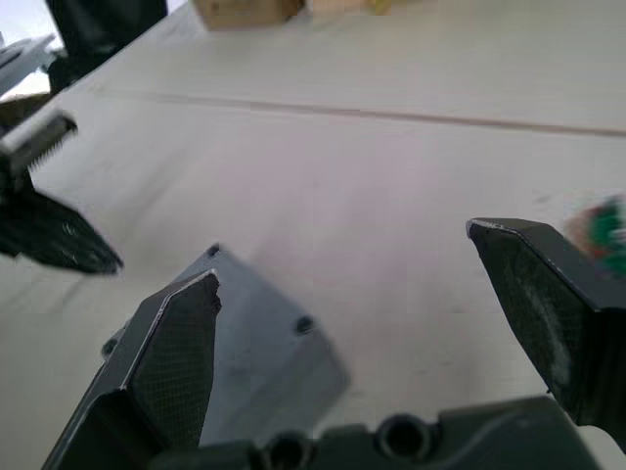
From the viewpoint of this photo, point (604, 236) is 179 millimetres away.
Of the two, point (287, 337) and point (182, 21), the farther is point (182, 21).
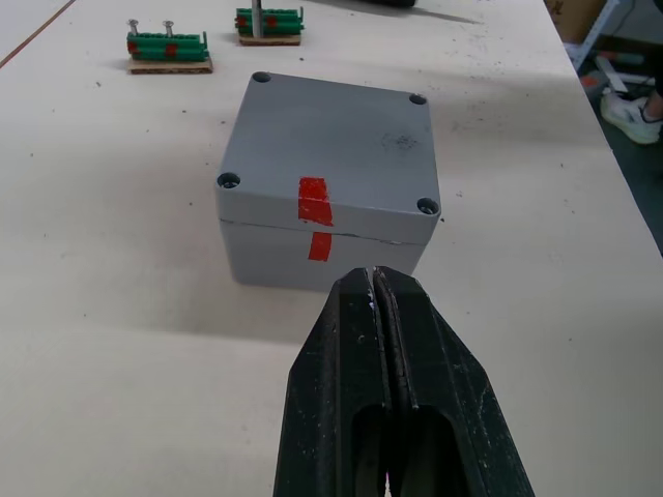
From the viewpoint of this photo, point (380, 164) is 148 millimetres away.
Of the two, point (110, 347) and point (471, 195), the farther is point (471, 195).
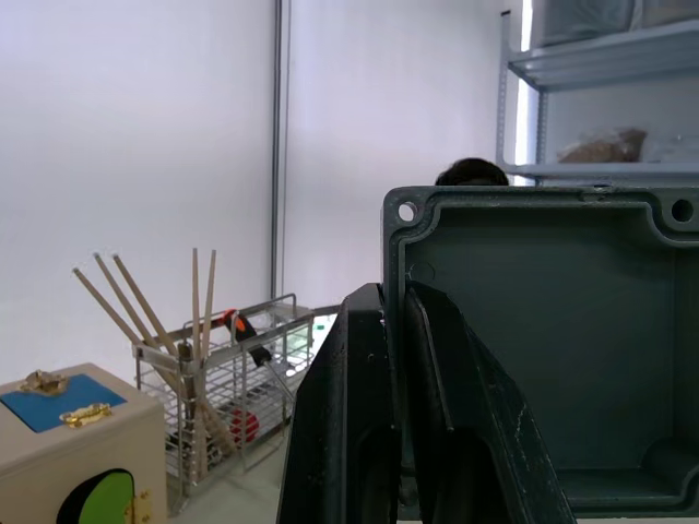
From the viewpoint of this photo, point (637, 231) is 100 millimetres away.
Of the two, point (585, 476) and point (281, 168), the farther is point (281, 168).
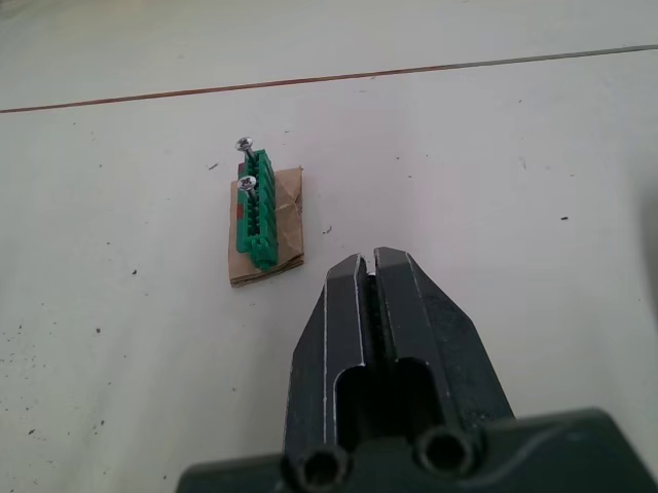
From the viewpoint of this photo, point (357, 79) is 181 millimetres away.
